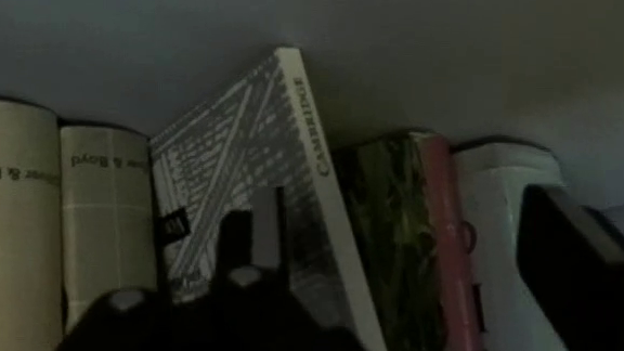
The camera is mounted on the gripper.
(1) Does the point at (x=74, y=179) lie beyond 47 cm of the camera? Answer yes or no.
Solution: no
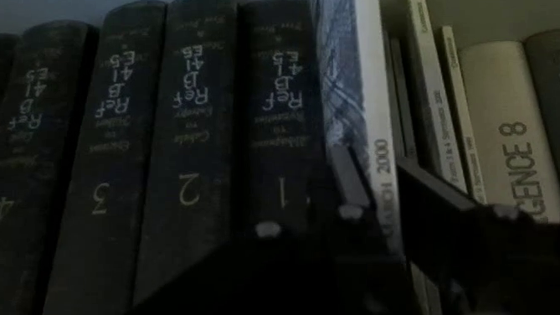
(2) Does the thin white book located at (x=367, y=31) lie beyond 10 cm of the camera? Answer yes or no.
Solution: yes
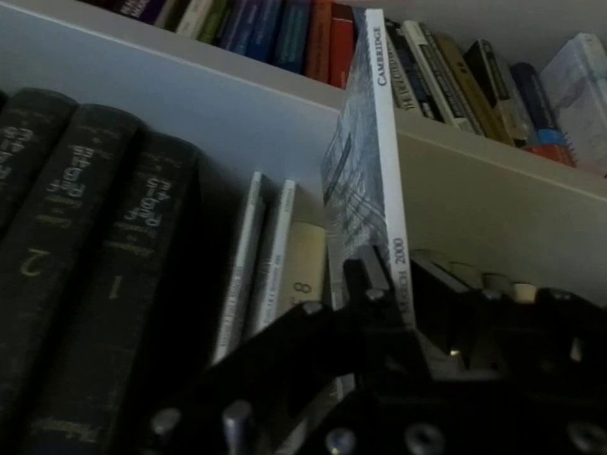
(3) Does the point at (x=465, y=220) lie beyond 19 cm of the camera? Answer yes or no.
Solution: yes
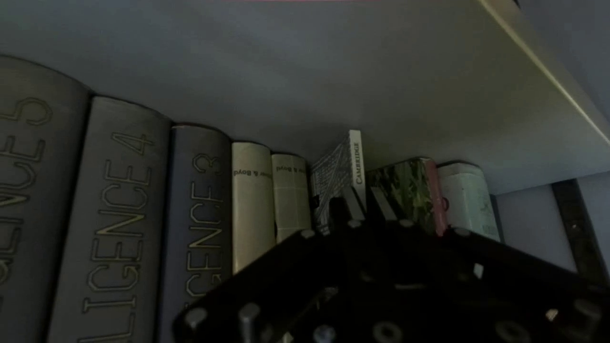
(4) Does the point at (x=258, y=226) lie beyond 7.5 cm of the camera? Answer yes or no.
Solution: yes
